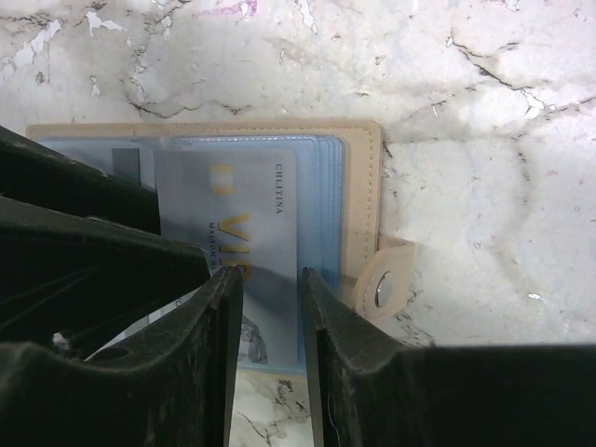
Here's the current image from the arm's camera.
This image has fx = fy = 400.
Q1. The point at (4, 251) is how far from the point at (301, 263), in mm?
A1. 92

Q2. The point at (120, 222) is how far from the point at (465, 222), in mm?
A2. 125

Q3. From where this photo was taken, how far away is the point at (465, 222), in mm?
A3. 139

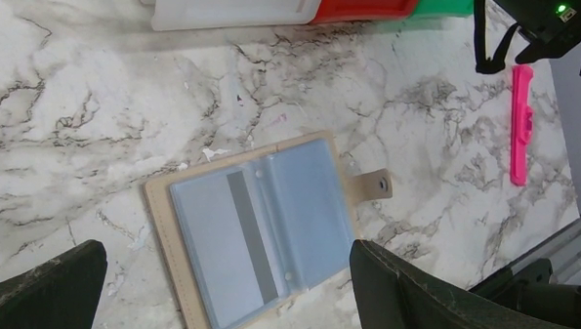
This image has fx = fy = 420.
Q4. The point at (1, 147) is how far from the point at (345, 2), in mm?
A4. 237

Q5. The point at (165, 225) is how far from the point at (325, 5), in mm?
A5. 182

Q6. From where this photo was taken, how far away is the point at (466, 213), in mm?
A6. 458

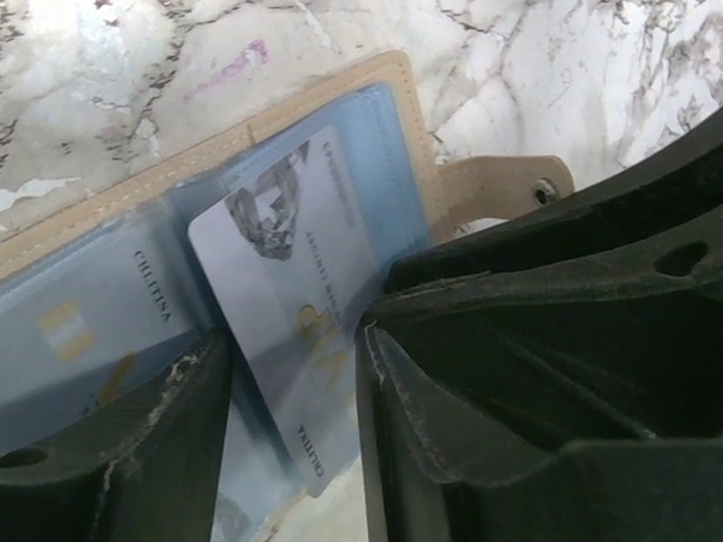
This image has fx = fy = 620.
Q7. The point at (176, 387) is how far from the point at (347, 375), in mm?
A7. 78

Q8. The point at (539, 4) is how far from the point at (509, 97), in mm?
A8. 38

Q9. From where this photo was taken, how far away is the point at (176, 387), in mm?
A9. 101

